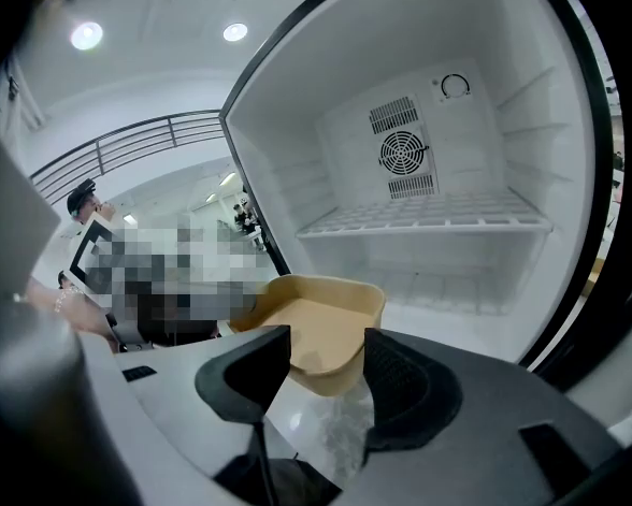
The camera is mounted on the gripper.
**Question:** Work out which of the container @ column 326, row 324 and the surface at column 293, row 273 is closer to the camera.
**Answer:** the container @ column 326, row 324

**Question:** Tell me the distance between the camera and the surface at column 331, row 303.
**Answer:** 6.3 inches

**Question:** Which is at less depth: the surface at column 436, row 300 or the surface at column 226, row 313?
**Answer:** the surface at column 226, row 313

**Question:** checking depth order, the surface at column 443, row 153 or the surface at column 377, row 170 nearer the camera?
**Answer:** the surface at column 443, row 153

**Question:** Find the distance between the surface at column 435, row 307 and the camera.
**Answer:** 9.0 inches

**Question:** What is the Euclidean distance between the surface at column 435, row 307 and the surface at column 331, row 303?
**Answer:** 8.1 inches

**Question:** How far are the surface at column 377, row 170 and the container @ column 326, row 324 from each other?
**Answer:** 12.3 inches

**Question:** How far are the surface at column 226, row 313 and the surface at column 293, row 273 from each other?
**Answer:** 7.2 inches

